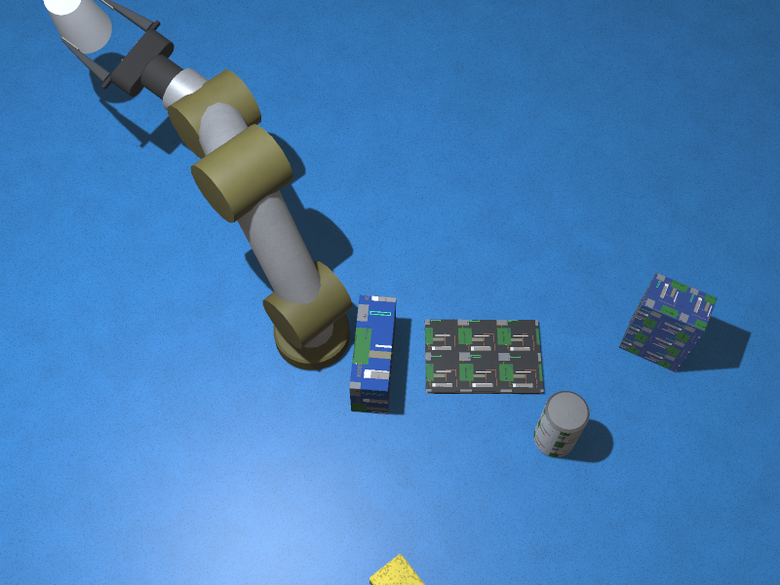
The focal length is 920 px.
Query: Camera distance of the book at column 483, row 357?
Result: 1.5 meters
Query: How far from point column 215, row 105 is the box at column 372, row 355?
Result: 0.4 meters
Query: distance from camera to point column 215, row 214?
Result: 1.7 meters
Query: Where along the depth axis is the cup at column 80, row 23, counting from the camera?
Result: 1.4 meters
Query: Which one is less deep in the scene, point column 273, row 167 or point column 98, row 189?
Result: point column 273, row 167
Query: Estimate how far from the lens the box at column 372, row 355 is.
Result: 1.4 meters
